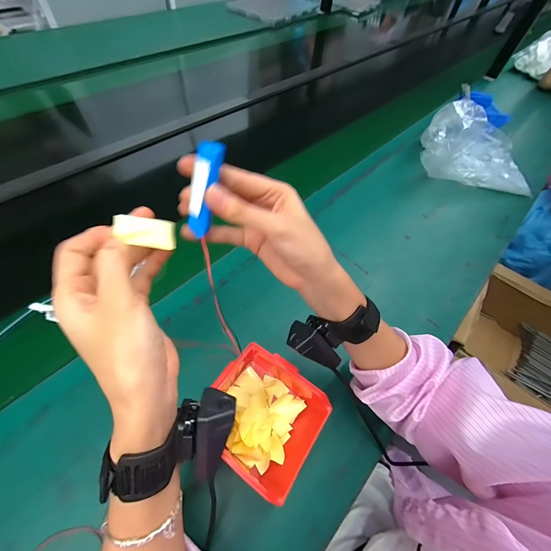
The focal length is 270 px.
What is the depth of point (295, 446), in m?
0.311
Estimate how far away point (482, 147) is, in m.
0.630
